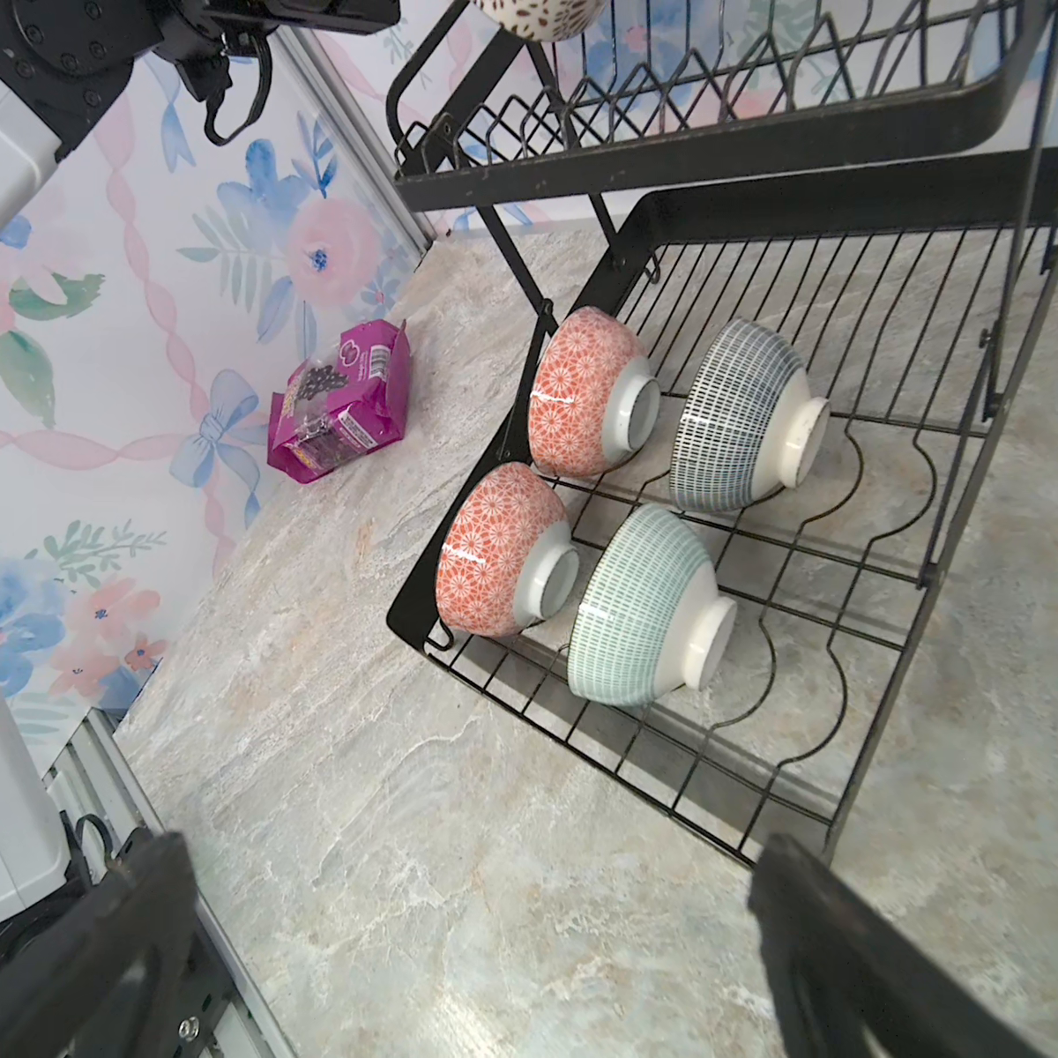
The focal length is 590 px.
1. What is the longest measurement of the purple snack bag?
around 6.7 inches
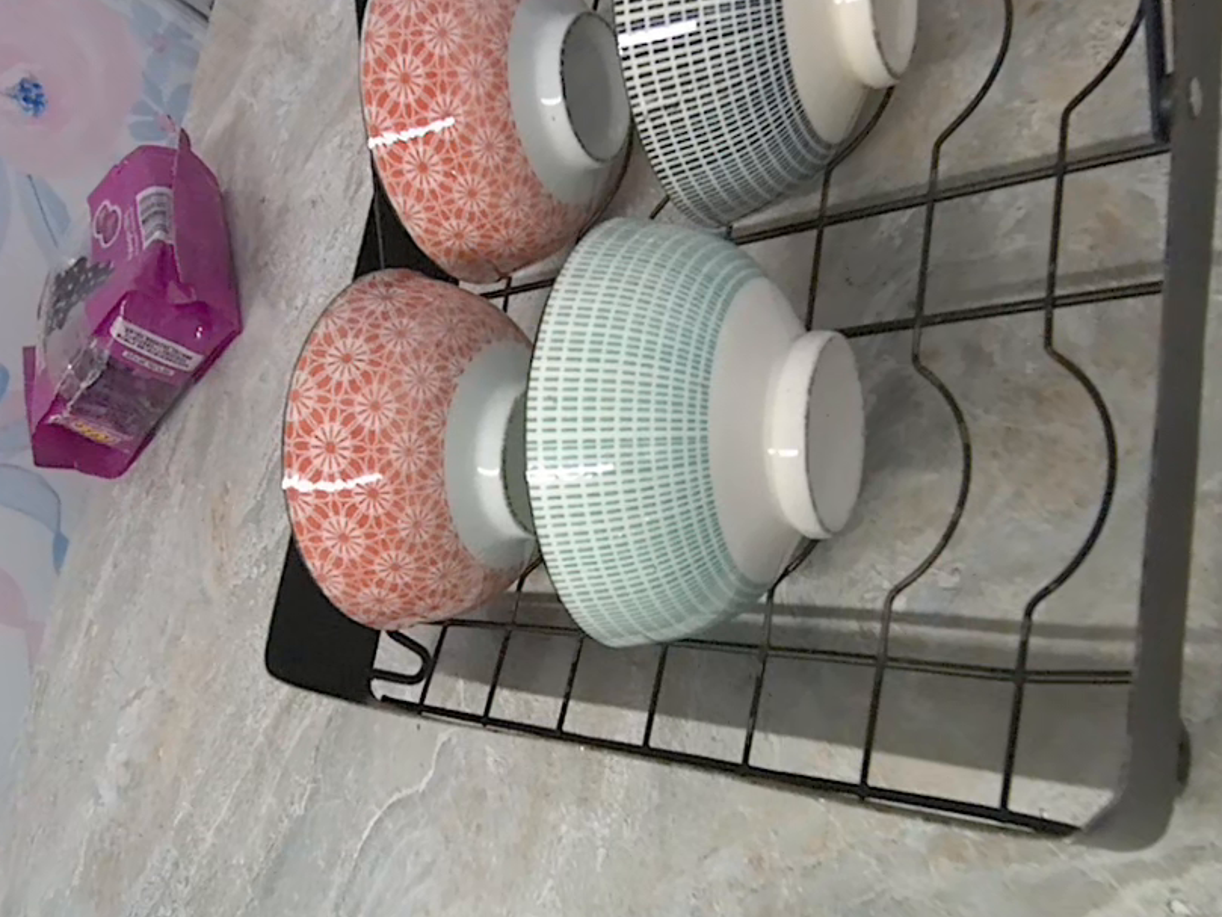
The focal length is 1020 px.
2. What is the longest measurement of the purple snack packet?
around 7.7 inches
